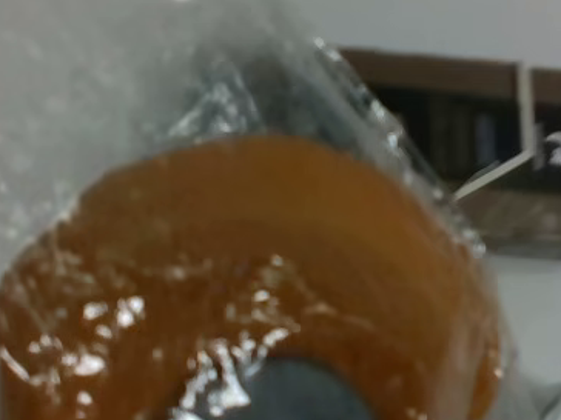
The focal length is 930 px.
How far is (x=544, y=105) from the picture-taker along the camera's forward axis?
34.4 centimetres

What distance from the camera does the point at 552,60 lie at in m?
0.388

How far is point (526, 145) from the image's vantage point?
0.339 meters

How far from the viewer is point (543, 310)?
35.5 cm

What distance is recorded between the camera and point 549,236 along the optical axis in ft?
1.109

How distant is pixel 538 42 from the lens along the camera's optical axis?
0.391 meters

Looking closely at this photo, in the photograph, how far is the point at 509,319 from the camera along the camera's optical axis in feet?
1.160

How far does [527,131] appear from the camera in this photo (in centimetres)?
34.1

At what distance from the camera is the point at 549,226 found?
1.100 ft

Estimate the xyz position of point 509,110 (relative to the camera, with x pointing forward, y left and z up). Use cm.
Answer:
(34.3, -8.4, 3.7)
